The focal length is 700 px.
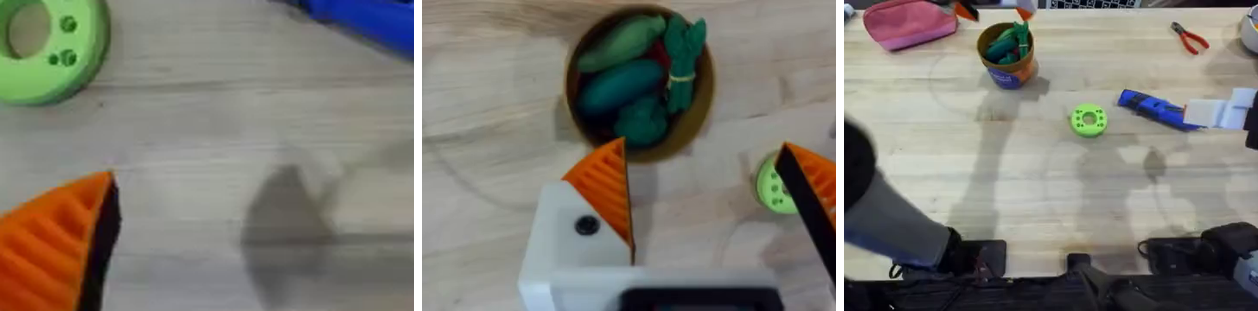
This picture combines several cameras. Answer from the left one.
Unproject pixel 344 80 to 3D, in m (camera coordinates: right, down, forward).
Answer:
(0.079, -0.043, 0.393)

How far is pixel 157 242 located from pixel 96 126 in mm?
78

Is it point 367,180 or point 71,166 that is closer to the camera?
point 367,180

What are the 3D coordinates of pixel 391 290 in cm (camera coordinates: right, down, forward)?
(10.4, 7.6, 38.2)

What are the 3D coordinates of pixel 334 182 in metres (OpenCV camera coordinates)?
(0.073, 0.015, 0.392)

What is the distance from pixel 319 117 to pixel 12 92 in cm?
17.6

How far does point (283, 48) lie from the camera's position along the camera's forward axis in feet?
1.316

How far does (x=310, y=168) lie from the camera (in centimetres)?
39.5

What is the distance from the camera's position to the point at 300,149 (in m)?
0.396

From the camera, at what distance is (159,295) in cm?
41.1

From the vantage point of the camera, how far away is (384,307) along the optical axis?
383 mm

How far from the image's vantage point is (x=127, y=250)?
41.5 cm

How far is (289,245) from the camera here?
39.6 cm

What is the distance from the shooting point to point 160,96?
1.363 ft

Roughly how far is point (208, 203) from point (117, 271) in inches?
2.65

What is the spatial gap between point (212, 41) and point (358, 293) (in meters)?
0.168

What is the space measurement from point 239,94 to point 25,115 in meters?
0.130

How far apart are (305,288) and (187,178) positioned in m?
0.093

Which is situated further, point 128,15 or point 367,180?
point 128,15

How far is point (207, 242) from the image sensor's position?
0.406 m
